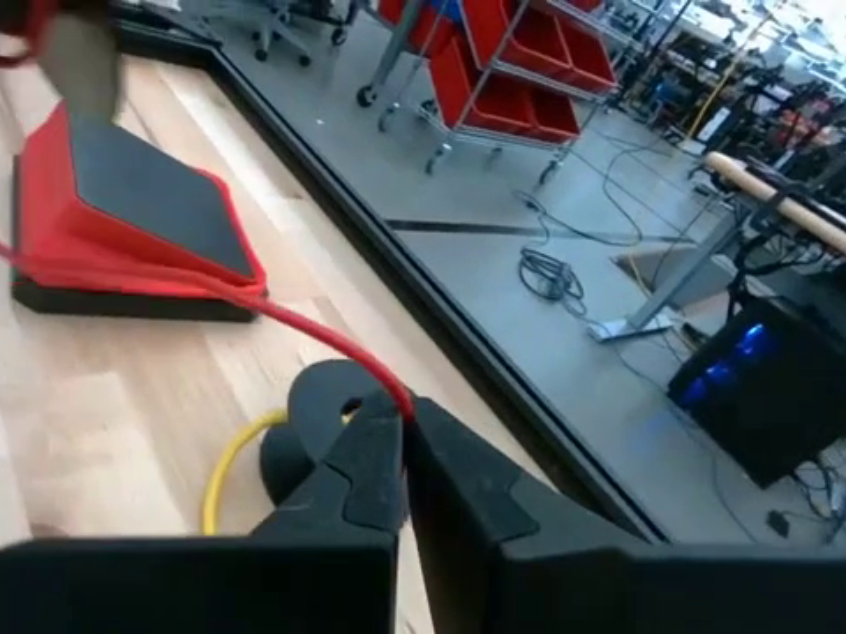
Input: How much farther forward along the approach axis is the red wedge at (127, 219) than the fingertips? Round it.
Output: 14 cm.
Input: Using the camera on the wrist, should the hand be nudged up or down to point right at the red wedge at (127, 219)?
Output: Up.
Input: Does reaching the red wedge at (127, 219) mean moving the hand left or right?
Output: Left.
